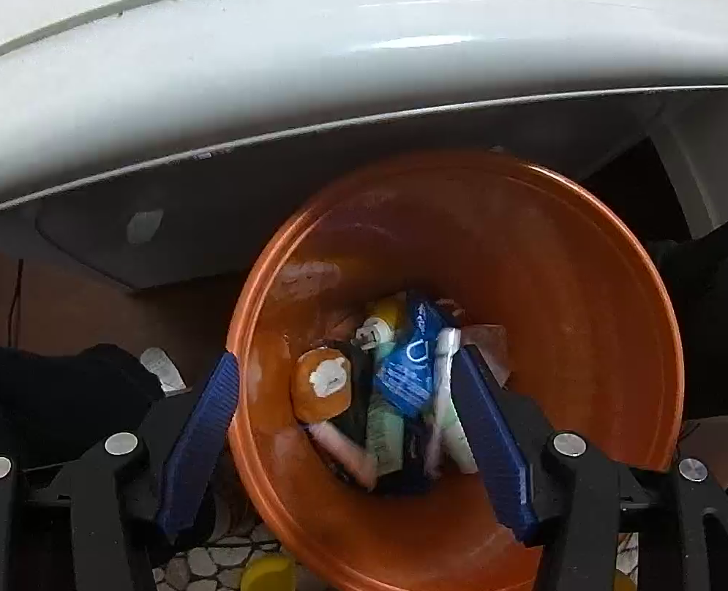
What's the range from the camera to the spot at pixel (x=63, y=314)?
44.2 centimetres
What distance separates the spot at pixel (x=399, y=554) from the camera?
22.9 centimetres
What's the distance to the spot at pixel (x=176, y=298) from the camera position?
46.4 centimetres
Quick one: depth of the spot at pixel (x=397, y=337)?
37.8 centimetres
Is the spot at pixel (x=565, y=250) in front of the spot at pixel (x=622, y=487), as seen from the camera?
No
What's the camera's distance to the spot at pixel (x=582, y=279)?
26.4 centimetres
What's the distance between the spot at pixel (x=582, y=279) and the spot at pixel (x=399, y=554)?
20.0 centimetres
Distance from the spot at pixel (x=565, y=250) to the spot at pixel (x=176, y=298)?
38.9 centimetres
